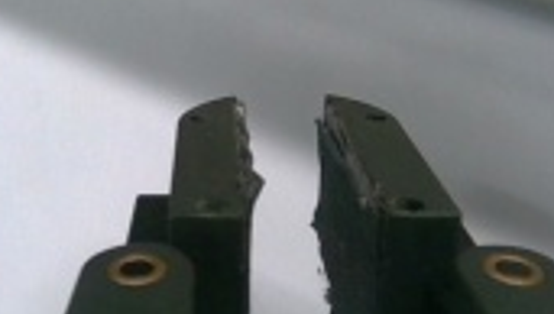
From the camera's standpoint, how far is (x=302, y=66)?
16.7cm

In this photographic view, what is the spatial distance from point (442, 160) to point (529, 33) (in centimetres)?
4.2

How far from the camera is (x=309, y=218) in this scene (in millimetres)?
144

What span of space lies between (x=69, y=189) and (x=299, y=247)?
0.05 metres

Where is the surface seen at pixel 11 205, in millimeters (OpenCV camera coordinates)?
(-58, 11, 151)

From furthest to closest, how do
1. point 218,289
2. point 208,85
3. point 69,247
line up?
point 208,85, point 69,247, point 218,289

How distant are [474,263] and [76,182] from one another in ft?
0.34

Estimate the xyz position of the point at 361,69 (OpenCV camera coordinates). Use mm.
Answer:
(19, -20, 165)

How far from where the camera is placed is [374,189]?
0.08 meters

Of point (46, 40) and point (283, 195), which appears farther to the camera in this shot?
point (46, 40)

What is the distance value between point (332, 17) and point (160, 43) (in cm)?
4.3

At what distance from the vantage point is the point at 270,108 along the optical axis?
0.16 m

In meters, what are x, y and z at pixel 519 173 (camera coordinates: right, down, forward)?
(0.048, 0.003, 0.146)

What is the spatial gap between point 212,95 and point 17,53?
0.181 feet

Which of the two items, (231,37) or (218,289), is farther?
(231,37)

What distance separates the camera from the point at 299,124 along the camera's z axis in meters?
0.16

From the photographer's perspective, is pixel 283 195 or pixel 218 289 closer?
pixel 218 289

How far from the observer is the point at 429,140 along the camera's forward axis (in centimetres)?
15.2

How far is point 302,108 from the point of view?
0.523ft

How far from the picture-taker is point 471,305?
0.07m

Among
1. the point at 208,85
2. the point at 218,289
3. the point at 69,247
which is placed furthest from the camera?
the point at 208,85

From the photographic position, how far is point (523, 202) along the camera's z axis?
0.14 meters
